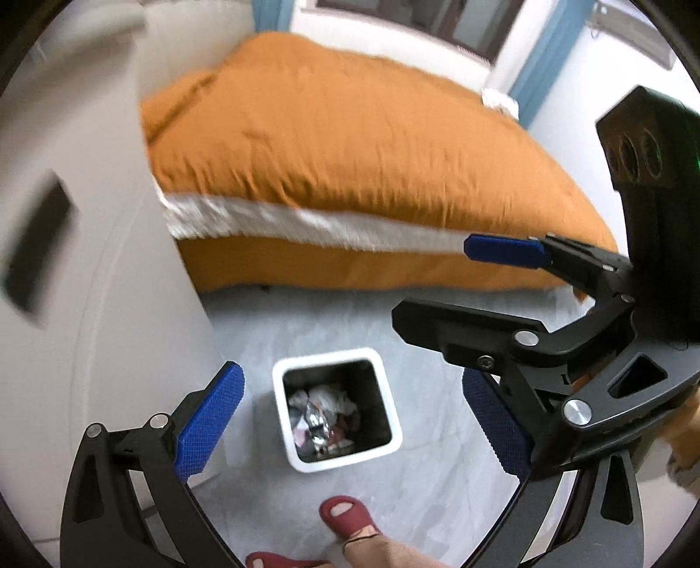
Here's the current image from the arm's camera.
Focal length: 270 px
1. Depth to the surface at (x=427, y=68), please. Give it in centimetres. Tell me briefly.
Depth: 159.4 cm.
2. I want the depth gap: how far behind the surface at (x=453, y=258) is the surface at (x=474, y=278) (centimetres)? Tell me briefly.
It's 11.7 cm farther away.
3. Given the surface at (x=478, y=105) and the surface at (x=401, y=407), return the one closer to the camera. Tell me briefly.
The surface at (x=401, y=407) is closest.
